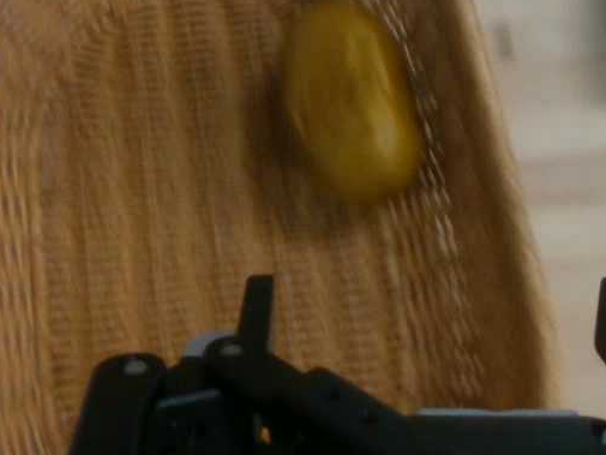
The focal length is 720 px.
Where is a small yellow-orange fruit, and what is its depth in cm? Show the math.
Pixel: (353, 101)
Endpoints: (320, 4), (377, 200)
Size in pixels = √((377 - 320)² + (200 - 4)²) = 204 px
Actual size ≈ 9.0 cm
Distance = focal length × actual size / size in pixels = 720 × 9.0 / 204 = 31.8 cm
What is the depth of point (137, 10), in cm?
38.2
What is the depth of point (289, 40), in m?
0.321
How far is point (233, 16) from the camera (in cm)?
37.6
